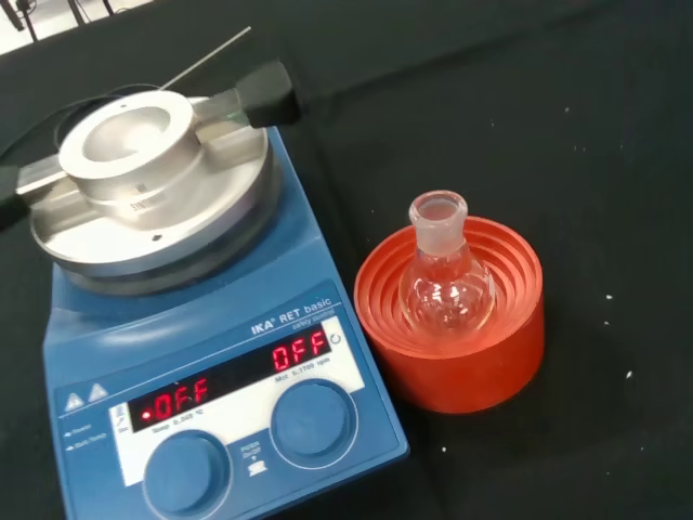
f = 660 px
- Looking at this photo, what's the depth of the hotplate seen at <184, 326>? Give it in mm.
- Depth: 340 mm.
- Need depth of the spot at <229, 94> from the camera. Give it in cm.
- 37.4 cm, roughly.
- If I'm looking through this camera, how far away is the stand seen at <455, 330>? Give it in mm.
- 331 mm, roughly.
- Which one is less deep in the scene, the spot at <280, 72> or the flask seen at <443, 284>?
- The flask seen at <443, 284>.
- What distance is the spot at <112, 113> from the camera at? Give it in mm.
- The camera is 384 mm from the spot at <112, 113>.
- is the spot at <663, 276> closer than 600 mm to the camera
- Yes
